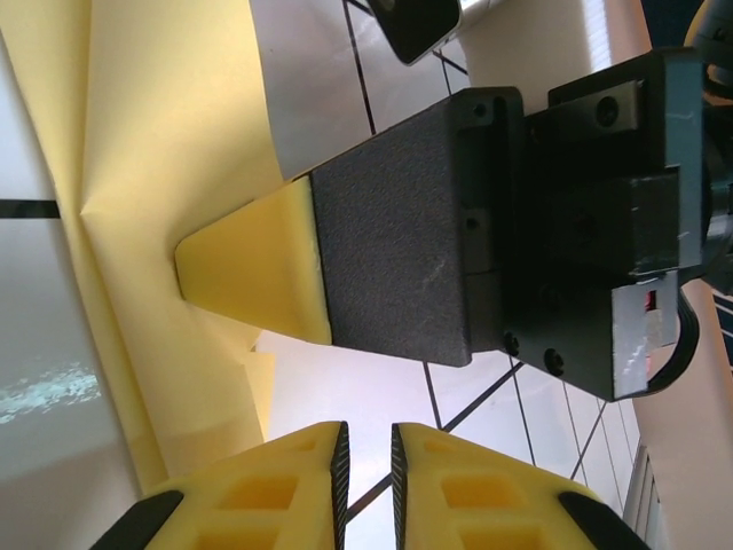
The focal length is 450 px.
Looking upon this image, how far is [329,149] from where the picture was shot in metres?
0.173

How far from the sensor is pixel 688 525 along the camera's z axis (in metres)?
0.597

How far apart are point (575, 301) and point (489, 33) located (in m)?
0.078

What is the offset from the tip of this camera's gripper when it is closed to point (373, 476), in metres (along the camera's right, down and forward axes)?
(0.002, 0.035, 0.064)

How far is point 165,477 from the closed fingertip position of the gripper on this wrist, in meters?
0.048

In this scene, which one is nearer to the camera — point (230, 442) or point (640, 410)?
point (230, 442)

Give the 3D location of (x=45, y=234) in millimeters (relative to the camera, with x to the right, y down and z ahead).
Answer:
(-65, -9, 92)

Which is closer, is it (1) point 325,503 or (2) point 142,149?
(1) point 325,503

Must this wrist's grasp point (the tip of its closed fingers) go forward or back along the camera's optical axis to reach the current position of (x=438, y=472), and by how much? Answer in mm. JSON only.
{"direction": "back", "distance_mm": 24}

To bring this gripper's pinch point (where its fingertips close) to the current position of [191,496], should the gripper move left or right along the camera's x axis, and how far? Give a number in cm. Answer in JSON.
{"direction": "left", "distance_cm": 2.6}

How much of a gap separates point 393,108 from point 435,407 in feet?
0.465

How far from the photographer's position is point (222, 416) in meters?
0.113

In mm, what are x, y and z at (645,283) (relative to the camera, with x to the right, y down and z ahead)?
(55, 1, 88)

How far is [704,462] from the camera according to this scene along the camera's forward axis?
580 mm

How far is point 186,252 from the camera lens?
0.103 meters

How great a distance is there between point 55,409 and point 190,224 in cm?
4.9

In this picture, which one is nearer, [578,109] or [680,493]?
[578,109]

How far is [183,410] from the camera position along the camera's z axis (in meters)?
0.107

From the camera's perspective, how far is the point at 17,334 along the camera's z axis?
0.085m

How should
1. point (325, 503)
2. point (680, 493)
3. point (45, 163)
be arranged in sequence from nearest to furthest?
1. point (325, 503)
2. point (45, 163)
3. point (680, 493)

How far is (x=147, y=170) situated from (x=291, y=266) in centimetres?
4.3

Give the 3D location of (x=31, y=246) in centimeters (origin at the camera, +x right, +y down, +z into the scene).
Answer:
(-6.6, -0.6, 8.9)

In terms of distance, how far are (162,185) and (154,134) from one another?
11 millimetres

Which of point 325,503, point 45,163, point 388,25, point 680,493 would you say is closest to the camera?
point 325,503

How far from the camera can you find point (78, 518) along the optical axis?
0.286ft

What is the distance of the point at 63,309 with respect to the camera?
0.301ft

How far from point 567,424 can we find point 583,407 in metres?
0.061
